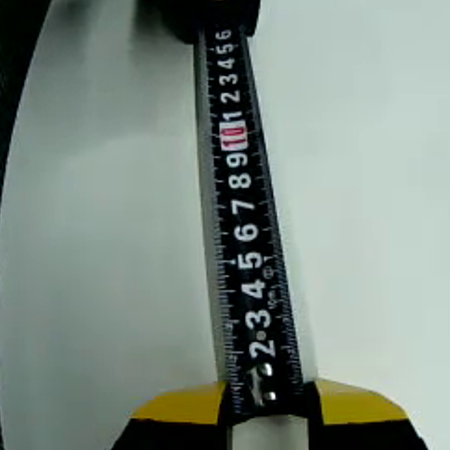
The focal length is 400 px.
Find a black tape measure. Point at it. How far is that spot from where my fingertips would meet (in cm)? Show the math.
Where the fingertips would meet: pixel (270, 379), depth ≈ 12.5 cm
Black tape measure: pixel (263, 363), depth ≈ 11.8 cm
Forward = object depth − fingertip depth = 11.8 − 12.5 = -0.7 cm
Right of the fingertips ≈ -0.3 cm
Down from the fingertips ≈ -0.9 cm
Straight-line distance = √(forward² + right² + down²) = √((-0.7)² + (-0.3)² + (-0.9)²) = 1.2 cm
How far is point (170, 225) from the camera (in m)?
0.152
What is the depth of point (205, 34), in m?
0.177
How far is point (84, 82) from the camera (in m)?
0.183
